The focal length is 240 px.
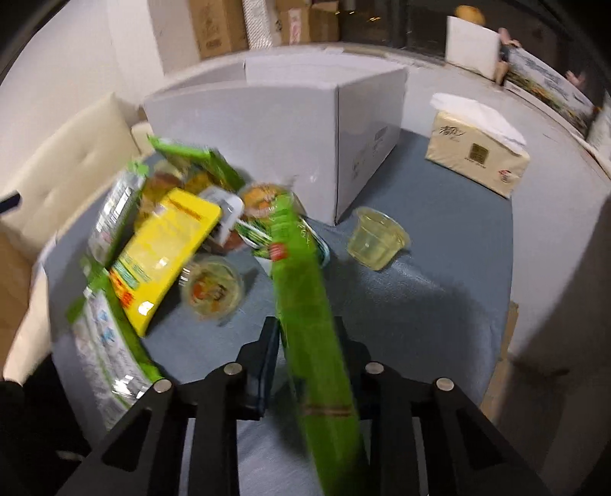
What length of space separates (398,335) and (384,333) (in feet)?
0.035

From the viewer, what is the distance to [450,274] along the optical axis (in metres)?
0.167

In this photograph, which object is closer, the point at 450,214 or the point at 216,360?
the point at 216,360

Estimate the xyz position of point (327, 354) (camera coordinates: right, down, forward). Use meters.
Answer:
(0.010, 0.035, 0.086)

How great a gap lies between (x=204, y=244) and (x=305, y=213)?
9.3cm

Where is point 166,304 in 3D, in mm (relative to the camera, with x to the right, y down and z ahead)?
(-111, 33, 169)

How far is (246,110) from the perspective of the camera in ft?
0.502

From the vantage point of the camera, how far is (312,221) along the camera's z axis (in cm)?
20.8

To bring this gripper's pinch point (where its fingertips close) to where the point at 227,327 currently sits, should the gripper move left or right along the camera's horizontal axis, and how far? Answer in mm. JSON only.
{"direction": "left", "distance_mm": 53}

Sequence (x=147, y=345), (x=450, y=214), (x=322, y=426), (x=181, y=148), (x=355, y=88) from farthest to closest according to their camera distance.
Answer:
(x=450, y=214) > (x=181, y=148) > (x=147, y=345) > (x=355, y=88) > (x=322, y=426)

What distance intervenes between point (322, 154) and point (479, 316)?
173 mm

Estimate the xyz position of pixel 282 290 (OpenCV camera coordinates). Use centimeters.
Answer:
(-0.9, 1.3, 11.1)

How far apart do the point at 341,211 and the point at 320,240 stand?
1.53 inches

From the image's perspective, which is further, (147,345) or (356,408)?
(147,345)

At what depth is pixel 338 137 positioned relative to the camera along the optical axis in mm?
135

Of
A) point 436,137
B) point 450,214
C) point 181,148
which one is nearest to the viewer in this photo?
point 181,148

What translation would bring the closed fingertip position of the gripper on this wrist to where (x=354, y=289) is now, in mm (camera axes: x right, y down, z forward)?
(38, -18, 38)

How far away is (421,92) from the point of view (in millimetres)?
293

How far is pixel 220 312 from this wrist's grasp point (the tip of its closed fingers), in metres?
0.062

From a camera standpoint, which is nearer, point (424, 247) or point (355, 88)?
point (355, 88)

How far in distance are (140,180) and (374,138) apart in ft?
0.795

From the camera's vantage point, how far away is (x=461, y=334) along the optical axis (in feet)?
0.452

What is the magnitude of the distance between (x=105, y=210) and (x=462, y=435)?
339 mm

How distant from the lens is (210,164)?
17.7cm

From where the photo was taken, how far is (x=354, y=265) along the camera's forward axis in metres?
0.178

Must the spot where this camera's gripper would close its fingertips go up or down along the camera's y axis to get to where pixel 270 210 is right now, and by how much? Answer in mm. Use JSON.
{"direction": "up", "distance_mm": 77}

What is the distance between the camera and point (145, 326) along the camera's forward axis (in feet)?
0.490
